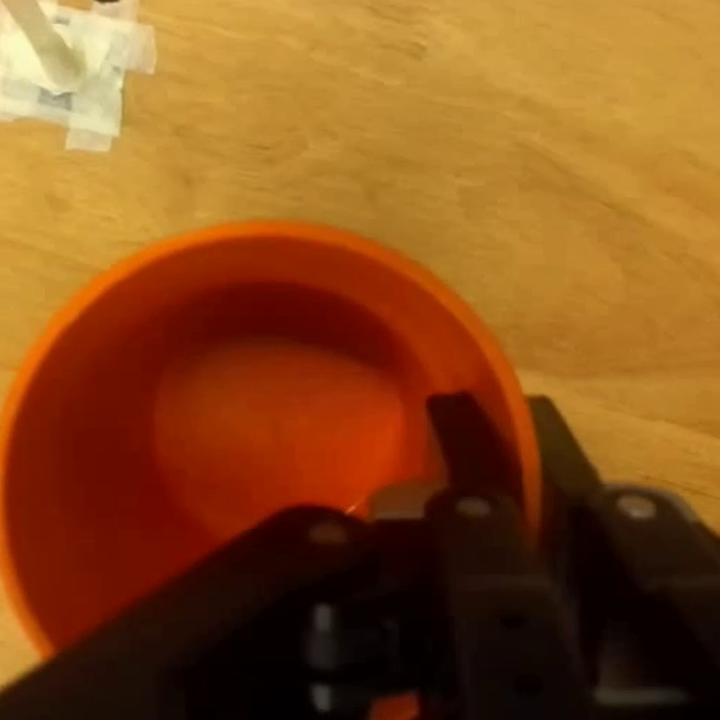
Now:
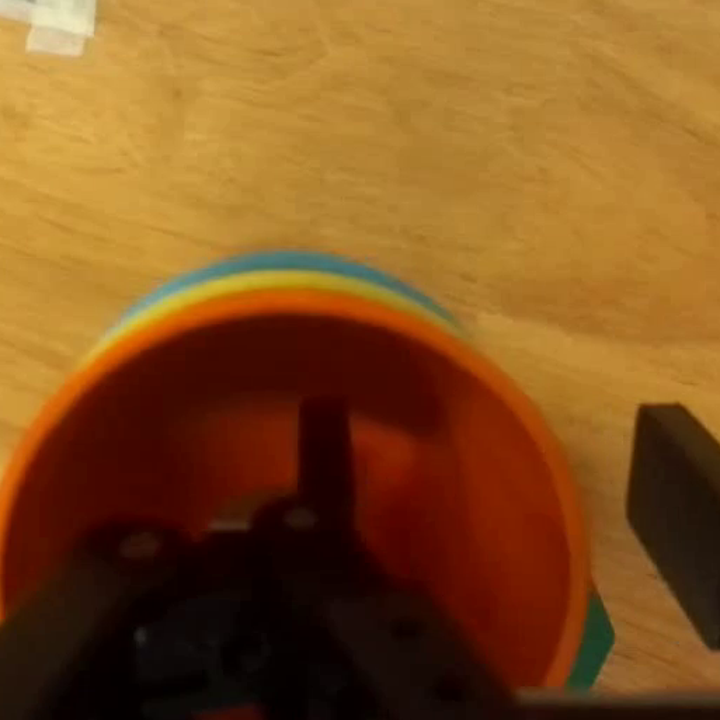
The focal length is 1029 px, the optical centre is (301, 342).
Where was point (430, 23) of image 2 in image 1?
[392, 120]
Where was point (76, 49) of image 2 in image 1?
[105, 147]
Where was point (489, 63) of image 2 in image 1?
[441, 152]
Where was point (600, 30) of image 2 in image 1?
[531, 124]
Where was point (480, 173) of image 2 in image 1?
[437, 240]
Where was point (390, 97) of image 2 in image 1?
[362, 180]
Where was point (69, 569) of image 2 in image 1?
on the gripper
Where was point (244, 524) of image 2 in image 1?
on the gripper
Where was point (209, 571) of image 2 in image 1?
on the gripper
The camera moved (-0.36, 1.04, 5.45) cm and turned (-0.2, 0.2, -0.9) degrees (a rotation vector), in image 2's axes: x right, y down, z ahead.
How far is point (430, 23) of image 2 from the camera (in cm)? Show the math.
Match in image 1: (392, 120)
Lens distortion: small
Without the rotation = (392, 120) rotated by (0.2, -0.2, 0.9) degrees = (392, 118)
Disparity in y = 118 - 23 = 95 px
Pixels from centre = 118 - 342 = -224 px
Depth = (focal length · move down - pixels from centre · move ahead) / disparity = (1029 · 1.04 - (-224) · 5.45) / 95 = (1070.16 - (-1220.8)) / 95 = 2290.96 / 95 = 24.1 cm
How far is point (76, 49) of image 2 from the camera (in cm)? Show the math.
Match in image 1: (105, 147)
Lens distortion: small
Without the rotation = (105, 147) rotated by (0.2, -0.2, 0.9) degrees = (104, 140)
Disparity in y = 140 - 49 = 91 px
Pixels from centre = 140 - 342 = -202 px
Depth = (focal length · move down - pixels from centre · move ahead) / disparity = (1029 · 1.04 - (-202) · 5.45) / 91 = (1070.16 - (-1100.9)) / 91 = 2171.06 / 91 = 23.9 cm
